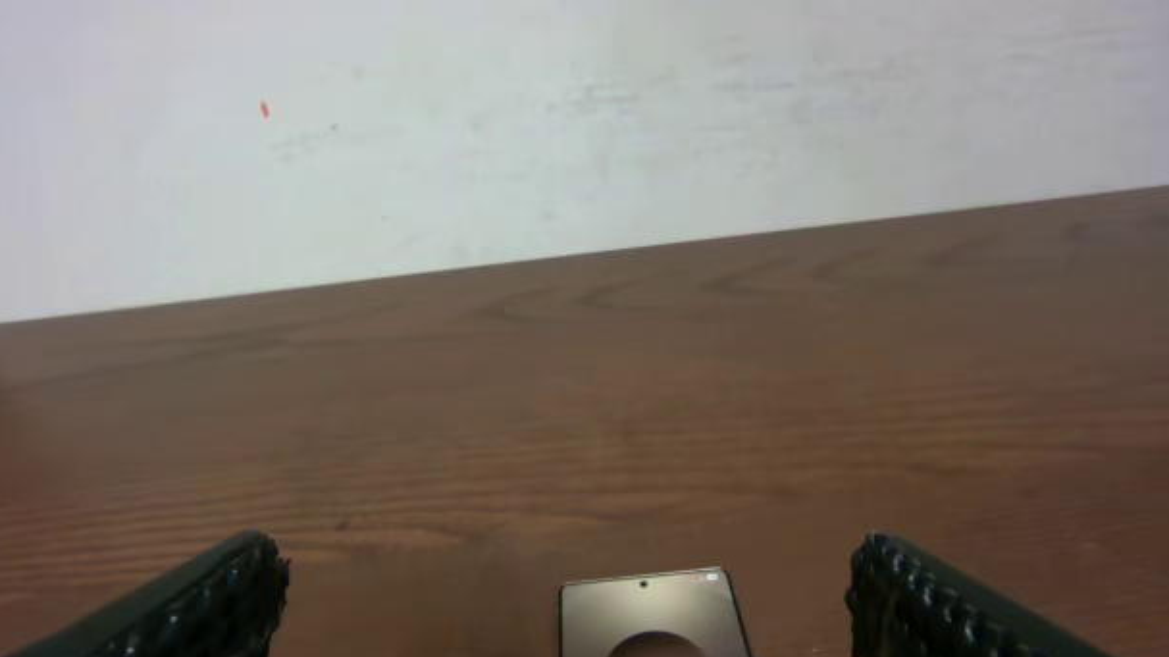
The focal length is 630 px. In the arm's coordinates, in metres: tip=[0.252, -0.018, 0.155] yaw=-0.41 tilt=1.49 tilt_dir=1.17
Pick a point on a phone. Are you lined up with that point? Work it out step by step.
Phone: at (649, 627)
Where the gripper would land if lowered vertically: below the picture
Gap right in the picture ≈ 0.020 m
Gap up in the picture ≈ 0.097 m
Picture right, in the arm's axes = (cos(yaw), sin(yaw)) = (cos(-0.41), sin(-0.41)) = (0.917, -0.399)
Picture up, in the arm's axes = (-sin(yaw), cos(yaw)) = (0.399, 0.917)
Move = gap right × picture right + gap up × picture up = 0.020 × (0.917, -0.399) + 0.097 × (0.399, 0.917) = (0.057, 0.081) m
Target = tip + move = (0.252, -0.018) + (0.057, 0.081) = (0.309, 0.063) m
Distance to move = √(0.057² + 0.081²) = 0.099 m
Lined up (within 0.02 m)? 0.099 ≥ 0.02, so no
